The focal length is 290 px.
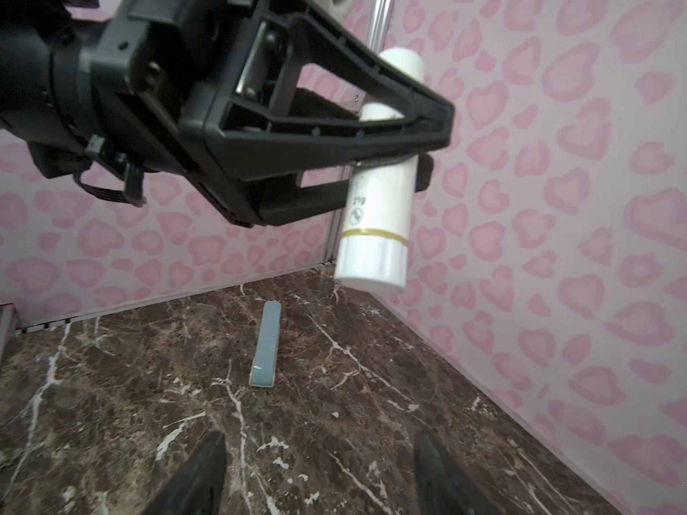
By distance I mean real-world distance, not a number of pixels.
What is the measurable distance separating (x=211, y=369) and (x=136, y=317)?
0.194m

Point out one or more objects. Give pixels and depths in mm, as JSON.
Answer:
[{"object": "grey-blue bar", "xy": [265, 347], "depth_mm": 473}, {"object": "white glue stick", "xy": [377, 250], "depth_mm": 97}]

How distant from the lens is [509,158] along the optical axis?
54.0 centimetres

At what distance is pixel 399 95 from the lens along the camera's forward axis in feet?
0.344

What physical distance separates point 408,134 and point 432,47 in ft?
2.137

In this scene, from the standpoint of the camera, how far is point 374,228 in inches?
3.90

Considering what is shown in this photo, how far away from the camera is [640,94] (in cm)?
42.2

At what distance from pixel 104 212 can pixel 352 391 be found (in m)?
0.554

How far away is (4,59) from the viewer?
106 millimetres

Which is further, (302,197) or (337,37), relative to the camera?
(302,197)

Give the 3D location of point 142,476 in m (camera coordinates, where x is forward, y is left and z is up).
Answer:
(0.329, 0.244, -0.250)

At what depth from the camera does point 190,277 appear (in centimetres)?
68.1

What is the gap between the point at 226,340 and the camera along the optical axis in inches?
20.88

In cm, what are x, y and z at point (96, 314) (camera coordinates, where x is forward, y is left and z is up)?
(51.1, 47.1, -10.3)

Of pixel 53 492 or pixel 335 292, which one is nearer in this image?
pixel 53 492

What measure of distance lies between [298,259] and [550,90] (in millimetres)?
658

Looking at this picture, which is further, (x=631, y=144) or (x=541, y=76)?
(x=541, y=76)

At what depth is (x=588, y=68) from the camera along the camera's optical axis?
1.494 feet
